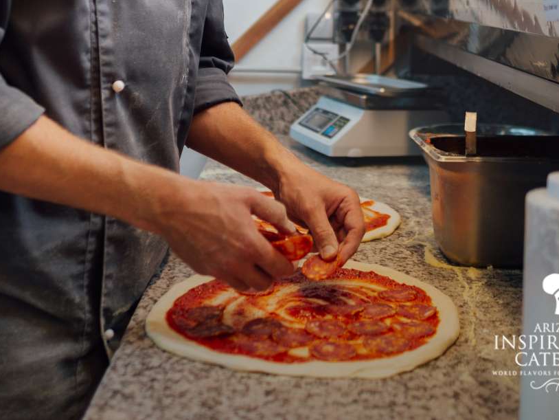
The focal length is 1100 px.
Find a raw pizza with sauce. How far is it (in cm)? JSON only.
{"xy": [309, 324], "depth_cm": 114.3}
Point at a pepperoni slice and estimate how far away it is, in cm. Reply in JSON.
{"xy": [259, 346], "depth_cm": 109.7}
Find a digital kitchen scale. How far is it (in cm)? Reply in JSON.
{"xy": [369, 115], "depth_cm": 189.8}
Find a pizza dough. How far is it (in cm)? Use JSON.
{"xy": [319, 347], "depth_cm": 109.3}
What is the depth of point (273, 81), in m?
2.320
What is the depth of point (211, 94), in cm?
140.6
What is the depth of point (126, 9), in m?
1.188
